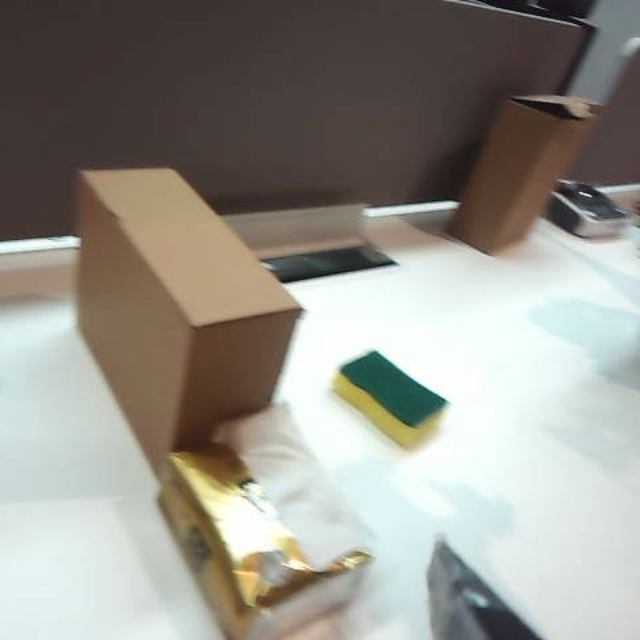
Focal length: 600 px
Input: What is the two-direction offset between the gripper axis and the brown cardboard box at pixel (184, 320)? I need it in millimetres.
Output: The in-plane displacement from the gripper axis to the brown cardboard box at pixel (184, 320) amounts to 38 millimetres left and 114 millimetres down.
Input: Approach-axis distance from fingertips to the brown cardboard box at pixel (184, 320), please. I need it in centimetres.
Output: The along-axis distance from the fingertips to the brown cardboard box at pixel (184, 320) works out to 28.5 centimetres.
